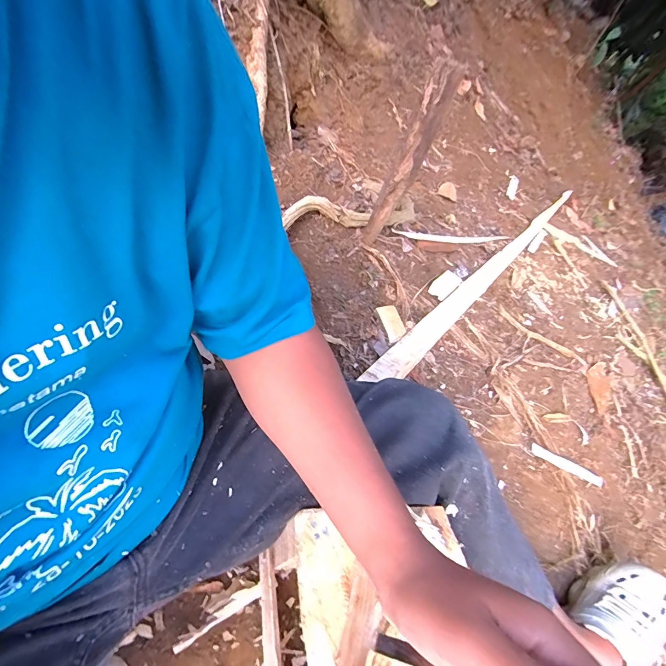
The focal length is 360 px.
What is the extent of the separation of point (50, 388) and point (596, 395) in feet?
3.499

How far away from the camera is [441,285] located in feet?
3.009

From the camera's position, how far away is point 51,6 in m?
0.139

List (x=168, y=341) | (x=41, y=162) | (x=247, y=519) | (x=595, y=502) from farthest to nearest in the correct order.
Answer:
(x=595, y=502) > (x=247, y=519) > (x=168, y=341) > (x=41, y=162)

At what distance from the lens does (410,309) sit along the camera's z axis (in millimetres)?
864

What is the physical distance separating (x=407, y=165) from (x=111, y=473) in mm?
755

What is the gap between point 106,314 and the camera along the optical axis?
0.665 feet

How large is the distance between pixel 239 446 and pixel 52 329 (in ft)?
0.804

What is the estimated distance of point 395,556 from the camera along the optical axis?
22.7 cm

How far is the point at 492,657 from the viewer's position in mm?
175

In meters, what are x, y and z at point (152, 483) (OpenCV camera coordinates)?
(-0.127, 0.106, 0.256)

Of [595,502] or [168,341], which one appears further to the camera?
[595,502]

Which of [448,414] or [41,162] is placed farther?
[448,414]

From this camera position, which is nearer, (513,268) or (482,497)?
(482,497)

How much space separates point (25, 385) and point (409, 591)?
9.14 inches

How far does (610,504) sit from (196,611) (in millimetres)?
796

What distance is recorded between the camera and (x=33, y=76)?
14.0 centimetres

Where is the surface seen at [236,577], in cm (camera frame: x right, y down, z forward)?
(-13.0, 32.9, 48.9)

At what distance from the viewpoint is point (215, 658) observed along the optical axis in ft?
1.437

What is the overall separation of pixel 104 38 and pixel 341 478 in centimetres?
27.3

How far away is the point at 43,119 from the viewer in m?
0.145

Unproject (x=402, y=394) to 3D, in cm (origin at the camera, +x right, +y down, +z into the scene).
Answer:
(8.7, 7.7, 45.2)

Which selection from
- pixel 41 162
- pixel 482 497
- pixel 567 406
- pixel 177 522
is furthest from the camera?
pixel 567 406
